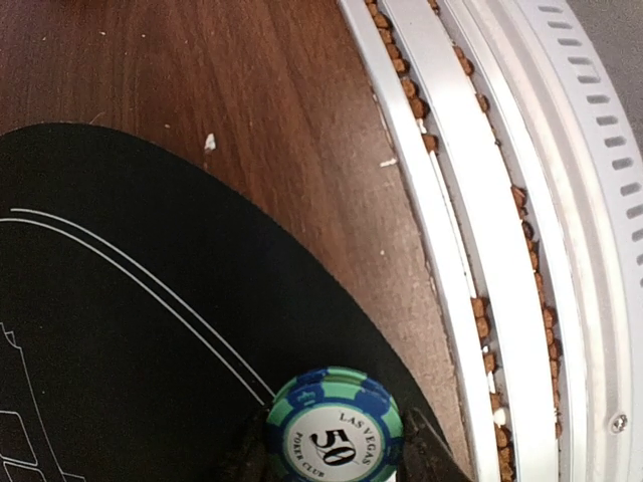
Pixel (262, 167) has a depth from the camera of 119 millimeters.
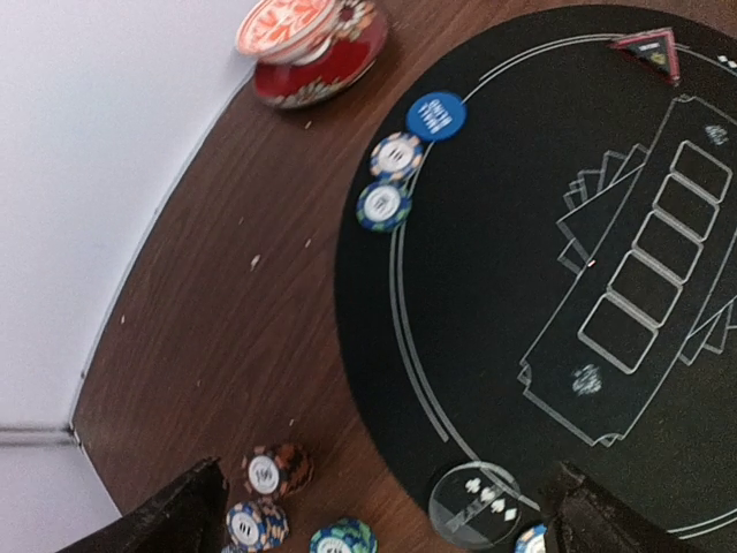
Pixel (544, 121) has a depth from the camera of 259 millimeters.
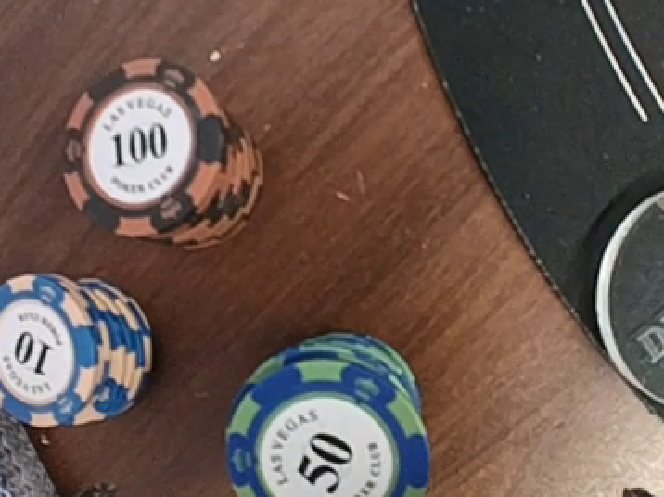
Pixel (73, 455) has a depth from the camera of 177 millimeters.
